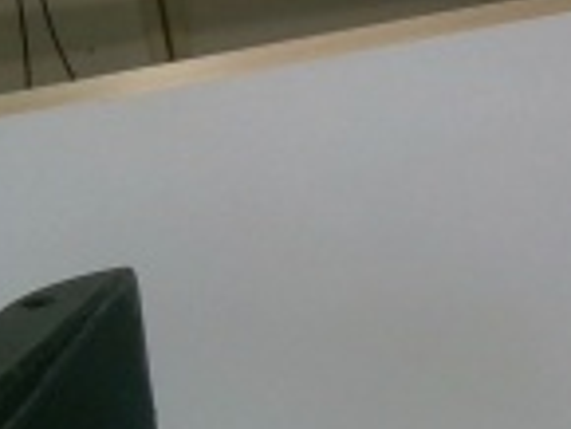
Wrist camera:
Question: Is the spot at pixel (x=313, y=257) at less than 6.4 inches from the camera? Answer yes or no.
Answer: No.

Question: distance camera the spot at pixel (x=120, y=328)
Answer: 3.6 inches.

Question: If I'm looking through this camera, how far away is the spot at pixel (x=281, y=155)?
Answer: 14.1 inches.

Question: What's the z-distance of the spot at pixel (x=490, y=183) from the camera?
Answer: 12.6 inches.

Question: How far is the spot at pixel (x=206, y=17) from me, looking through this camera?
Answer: 62.1 inches.

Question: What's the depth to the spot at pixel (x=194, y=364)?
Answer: 9.8 inches.

